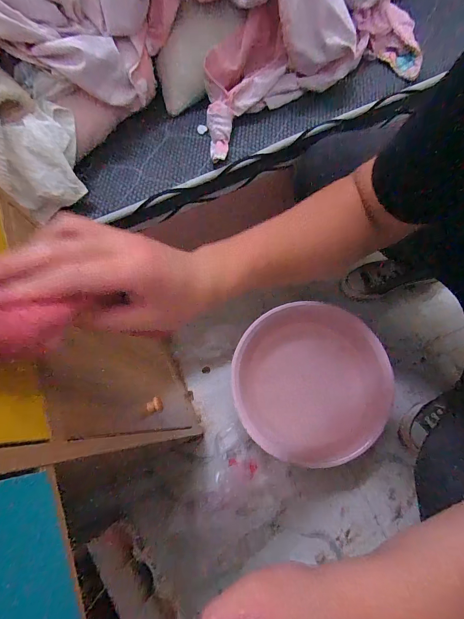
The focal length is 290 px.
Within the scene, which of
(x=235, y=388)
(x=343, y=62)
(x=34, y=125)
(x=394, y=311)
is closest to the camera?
(x=34, y=125)

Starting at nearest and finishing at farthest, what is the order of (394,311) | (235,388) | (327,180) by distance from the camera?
(327,180), (235,388), (394,311)

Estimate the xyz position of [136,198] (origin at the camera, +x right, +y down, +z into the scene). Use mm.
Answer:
(-167, -197, 537)

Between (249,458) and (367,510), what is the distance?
297 millimetres

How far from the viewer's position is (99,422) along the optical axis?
0.703 meters

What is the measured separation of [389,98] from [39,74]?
1.982ft

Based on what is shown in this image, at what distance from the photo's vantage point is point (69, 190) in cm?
50.4

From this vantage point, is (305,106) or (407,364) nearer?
(305,106)

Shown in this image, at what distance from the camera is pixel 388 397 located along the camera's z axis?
2.386 feet

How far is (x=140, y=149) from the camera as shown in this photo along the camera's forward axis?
559 millimetres

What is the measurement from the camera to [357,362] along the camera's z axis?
2.554 feet

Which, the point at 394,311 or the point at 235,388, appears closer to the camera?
the point at 235,388

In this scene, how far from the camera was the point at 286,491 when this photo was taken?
0.695m

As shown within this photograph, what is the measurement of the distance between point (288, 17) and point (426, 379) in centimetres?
80.9

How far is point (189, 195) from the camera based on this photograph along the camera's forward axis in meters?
0.556

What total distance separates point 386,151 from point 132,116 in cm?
51.0

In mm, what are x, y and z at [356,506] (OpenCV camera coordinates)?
(296, 464, 675)

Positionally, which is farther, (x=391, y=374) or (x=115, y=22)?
(x=391, y=374)

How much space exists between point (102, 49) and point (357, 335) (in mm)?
803

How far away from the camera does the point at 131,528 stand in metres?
0.678

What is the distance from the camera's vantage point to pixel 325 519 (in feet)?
2.212

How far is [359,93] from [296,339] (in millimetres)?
562

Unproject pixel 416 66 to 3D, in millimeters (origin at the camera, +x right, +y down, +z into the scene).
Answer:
(353, -461, 537)
